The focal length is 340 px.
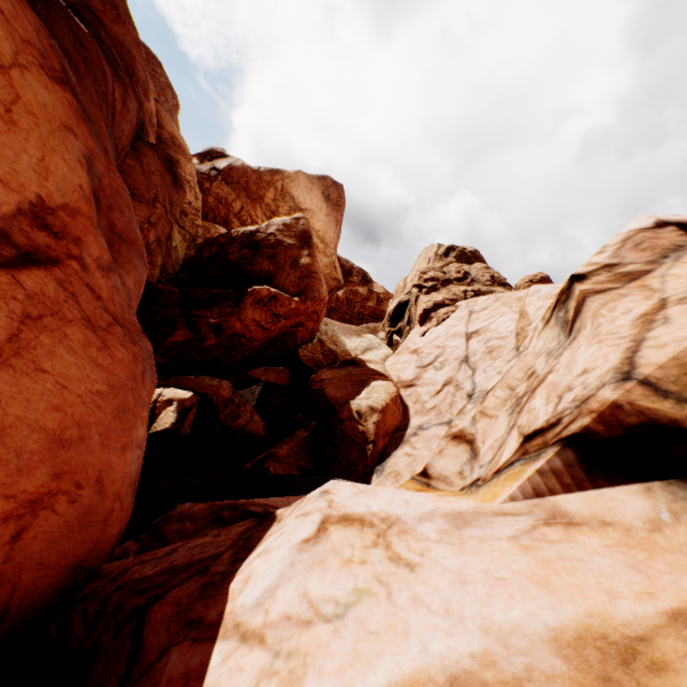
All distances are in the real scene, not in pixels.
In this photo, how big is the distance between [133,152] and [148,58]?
17.1m

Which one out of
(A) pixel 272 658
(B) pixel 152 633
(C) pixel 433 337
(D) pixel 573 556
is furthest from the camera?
(C) pixel 433 337

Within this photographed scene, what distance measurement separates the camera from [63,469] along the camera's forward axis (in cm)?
615

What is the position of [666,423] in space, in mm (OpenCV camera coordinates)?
(3696, 916, 3936)

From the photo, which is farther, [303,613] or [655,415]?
[655,415]

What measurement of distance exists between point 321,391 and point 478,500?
1873cm

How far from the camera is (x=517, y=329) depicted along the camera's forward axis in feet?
57.8

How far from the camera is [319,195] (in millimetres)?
40656

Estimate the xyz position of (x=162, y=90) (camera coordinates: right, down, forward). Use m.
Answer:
(-15.99, -22.35, 30.38)

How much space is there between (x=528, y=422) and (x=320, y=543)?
13.1 ft

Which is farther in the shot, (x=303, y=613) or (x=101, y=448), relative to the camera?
(x=101, y=448)

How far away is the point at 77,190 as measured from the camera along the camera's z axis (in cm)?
697

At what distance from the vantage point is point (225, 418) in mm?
24391

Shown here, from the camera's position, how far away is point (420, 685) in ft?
8.99

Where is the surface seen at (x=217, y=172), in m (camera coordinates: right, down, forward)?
(-13.36, -18.13, 36.38)

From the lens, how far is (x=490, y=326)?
2119 centimetres

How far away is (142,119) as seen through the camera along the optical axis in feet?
68.9

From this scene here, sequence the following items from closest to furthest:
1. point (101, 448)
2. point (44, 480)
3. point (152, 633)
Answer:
point (152, 633)
point (44, 480)
point (101, 448)

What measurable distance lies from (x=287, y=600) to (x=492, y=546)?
2.35 metres

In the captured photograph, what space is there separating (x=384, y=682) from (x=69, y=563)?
637 cm

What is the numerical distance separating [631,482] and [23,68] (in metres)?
11.6

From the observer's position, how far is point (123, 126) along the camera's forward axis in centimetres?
1888
